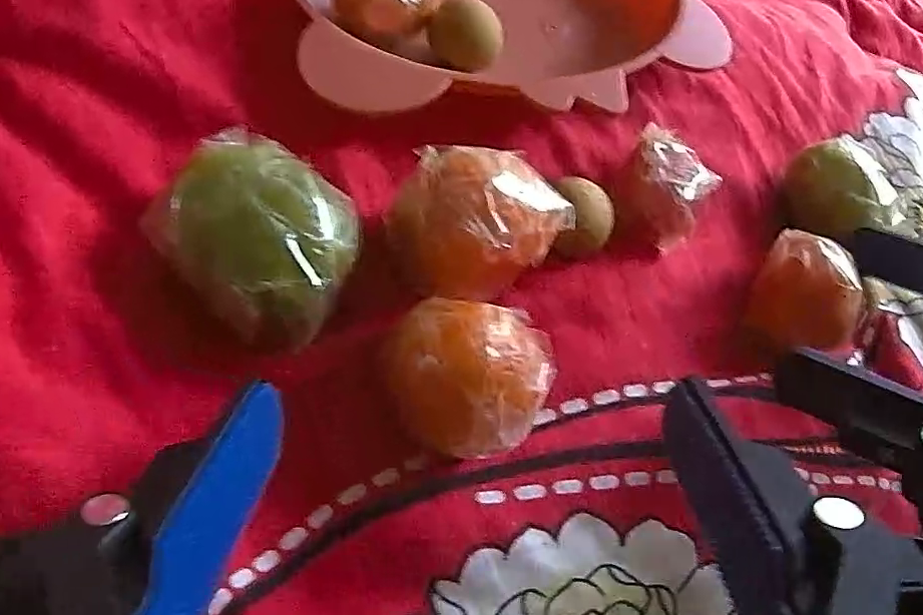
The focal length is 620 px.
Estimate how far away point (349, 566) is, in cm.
12.0
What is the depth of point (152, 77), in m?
0.173
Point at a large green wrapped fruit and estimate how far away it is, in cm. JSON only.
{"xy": [260, 235], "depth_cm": 13.0}
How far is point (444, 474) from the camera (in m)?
0.136
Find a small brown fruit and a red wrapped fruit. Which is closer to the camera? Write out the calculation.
Small brown fruit: at (465, 30), depth ≈ 19.8 cm
Red wrapped fruit: at (665, 185), depth ≈ 17.7 cm
Compare the depths: 17.7 < 19.8
Answer: red wrapped fruit
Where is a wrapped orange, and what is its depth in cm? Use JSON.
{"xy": [470, 376], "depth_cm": 12.4}
